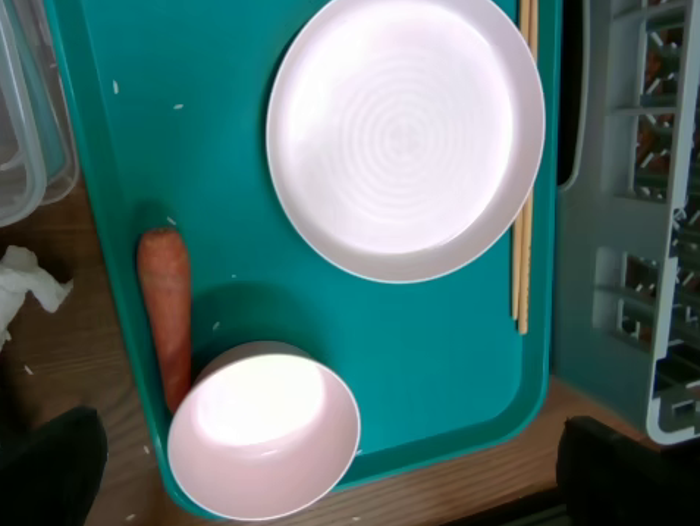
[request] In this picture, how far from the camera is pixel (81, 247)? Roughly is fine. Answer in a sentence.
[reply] The depth is 0.28 m.
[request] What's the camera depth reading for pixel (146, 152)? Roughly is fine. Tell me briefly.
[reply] About 0.27 m.
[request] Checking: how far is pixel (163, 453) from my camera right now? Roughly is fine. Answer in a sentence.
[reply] It's 0.32 m away.
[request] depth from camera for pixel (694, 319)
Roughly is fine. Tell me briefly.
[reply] 0.42 m, roughly.
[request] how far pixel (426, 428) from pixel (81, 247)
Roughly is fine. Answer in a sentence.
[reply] That's roughly 0.29 m.
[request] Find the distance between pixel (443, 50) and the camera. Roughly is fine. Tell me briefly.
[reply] 0.30 m from the camera.
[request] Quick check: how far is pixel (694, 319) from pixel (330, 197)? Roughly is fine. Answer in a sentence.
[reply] That's roughly 0.34 m.
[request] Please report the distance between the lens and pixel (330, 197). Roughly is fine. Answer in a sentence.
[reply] It's roughly 0.31 m from the lens.
